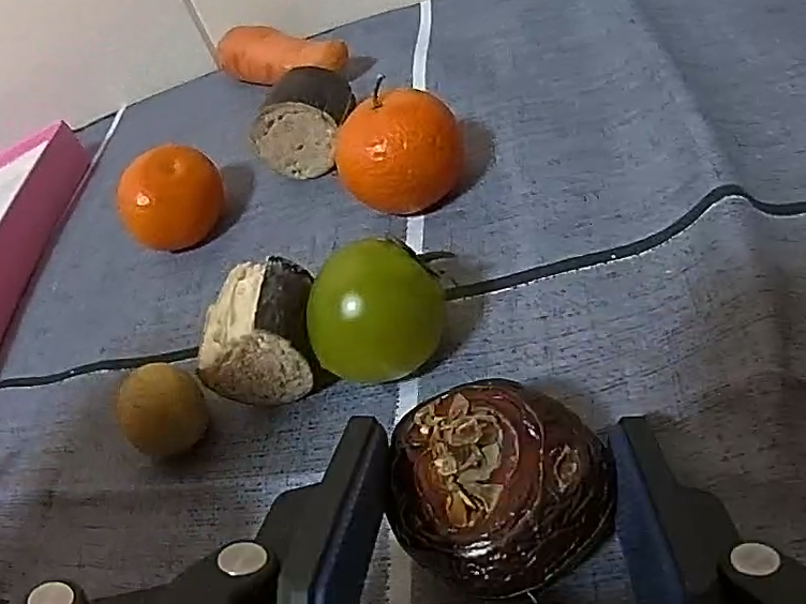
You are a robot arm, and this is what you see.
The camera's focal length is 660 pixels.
Q1. Would a gripper starting at the right edge of the image have less or more risk of hitting the small yellow fruit at [162, 406] than one at the left edge?
A1. less

Q2. If the green tomato at [376, 304] were packed so it is in the same image column as the dark brown round fruit at [501, 483], would that mean pushing it left?
A2. no

Q3. With columns numbered from the left edge, is the column shift that would bring the carrot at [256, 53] to the centre negative or positive?
A3. positive

Q4. Dragging a cursor across the photo from the left edge to the right edge, which would it pass first, the small yellow fruit at [162, 406] or the green tomato at [376, 304]?
A4. the small yellow fruit

Q5. For a narrow frame that holds only half the photo, left or right, which half should go in so the carrot is included?
A5. left

